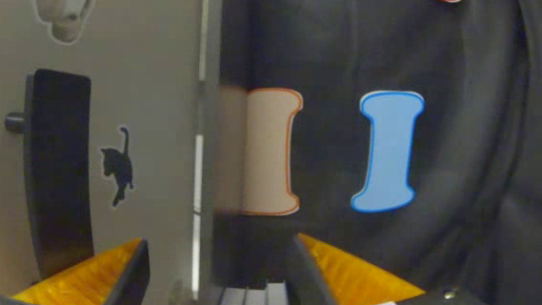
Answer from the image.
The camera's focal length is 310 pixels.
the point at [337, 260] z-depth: 12.4 centimeters.
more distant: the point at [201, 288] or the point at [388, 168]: The point at [388, 168].
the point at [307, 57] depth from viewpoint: 62.0 centimeters.
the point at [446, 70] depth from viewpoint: 61.3 centimeters.
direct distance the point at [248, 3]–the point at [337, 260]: 56.1 centimeters.
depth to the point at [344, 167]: 66.7 centimeters.
